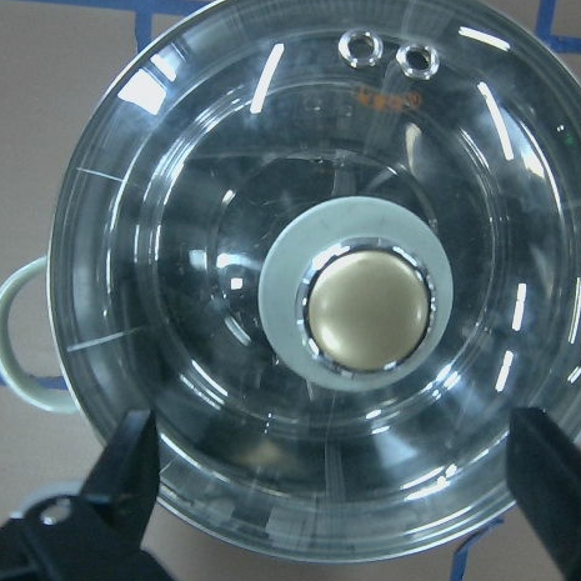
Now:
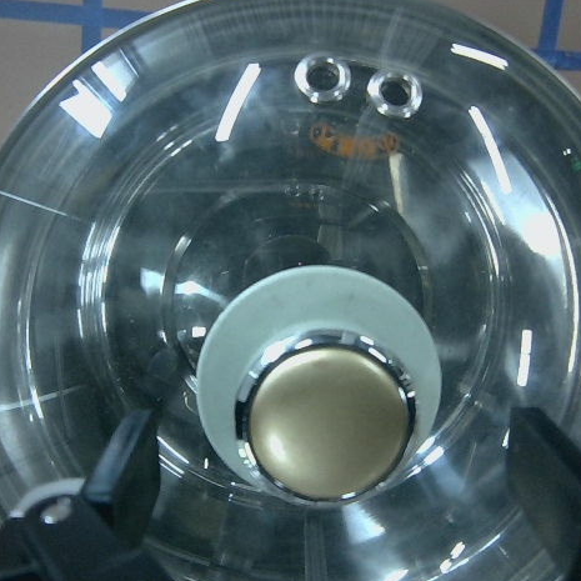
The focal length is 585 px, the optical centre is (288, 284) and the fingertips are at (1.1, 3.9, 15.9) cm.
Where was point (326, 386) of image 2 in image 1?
[367, 279]
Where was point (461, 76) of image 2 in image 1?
[470, 50]
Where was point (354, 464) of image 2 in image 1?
[389, 341]
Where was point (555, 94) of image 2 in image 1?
[550, 68]
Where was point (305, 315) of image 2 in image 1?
[347, 231]
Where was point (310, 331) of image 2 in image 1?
[352, 239]
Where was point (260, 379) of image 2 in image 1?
[312, 282]
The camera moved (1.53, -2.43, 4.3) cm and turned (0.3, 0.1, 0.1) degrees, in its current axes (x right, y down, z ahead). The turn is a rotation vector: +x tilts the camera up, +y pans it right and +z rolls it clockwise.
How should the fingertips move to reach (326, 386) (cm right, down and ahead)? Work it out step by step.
In image 1: (367, 279)
Lens distortion: small
Without the rotation = (367, 279) rotated by (-0.3, -0.1, -0.1) degrees = (366, 282)
Shift in y = 282 − 386 = -104 px
Pixels from centre = 282 − 284 = -2 px
Depth = (focal length × move down − pixels from centre × move ahead) / shift = (585 × (-2.43) − (-2) × 4.3) / (-104) = (-1421.55 − (-8.6)) / (-104) = -1412.95 / (-104) = 13.6 cm
Right of the camera = (x − centre x) × depth / focal length = (326 − 288) × 13.6 / 585 = 0.9 cm
Down from the camera = (y − centre y) × depth / focal length = (386 − 284) × 13.6 / 585 = 2.4 cm
Offset = (right, down, depth) − fingertips = (0.9, 2.4, 13.6) − (1.1, 3.9, 15.9) = (-0.2, -1.5, -2.3) cm
Between the fingers? no
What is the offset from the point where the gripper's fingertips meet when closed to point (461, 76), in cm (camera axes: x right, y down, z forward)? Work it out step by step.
In image 1: (470, 50)
Lens distortion: small
Without the rotation = (470, 50) rotated by (-0.3, -0.1, -0.1) degrees = (468, 53)
Shift in y = 53 − 76 = -23 px
Pixels from centre = 53 − 284 = -231 px
Depth = (focal length × move down − pixels from centre × move ahead) / shift = (585 × (-2.43) − (-231) × 4.3) / (-23) = (-1421.55 − (-993.3)) / (-23) = -428.25 / (-23) = 18.6 cm
Right of the camera = (x − centre x) × depth / focal length = (461 − 288) × 18.6 / 585 = 5.5 cm
Down from the camera = (y − centre y) × depth / focal length = (76 − 284) × 18.6 / 585 = -6.6 cm
Offset = (right, down, depth) − fingertips = (5.5, -6.6, 18.6) − (1.1, 3.9, 15.9) = (4.4, -10.5, 2.7) cm
Between the fingers? no
